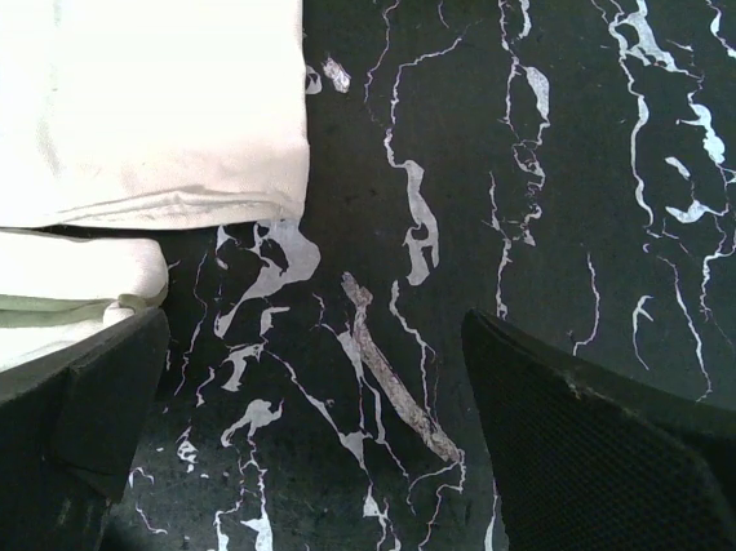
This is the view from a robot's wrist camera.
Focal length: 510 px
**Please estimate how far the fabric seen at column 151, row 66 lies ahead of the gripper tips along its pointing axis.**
About 4.5 in.

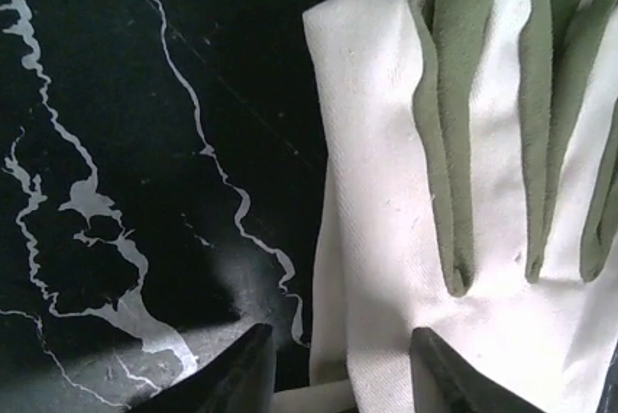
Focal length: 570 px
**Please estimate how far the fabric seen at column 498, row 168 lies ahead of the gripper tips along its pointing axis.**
About 1.6 in.

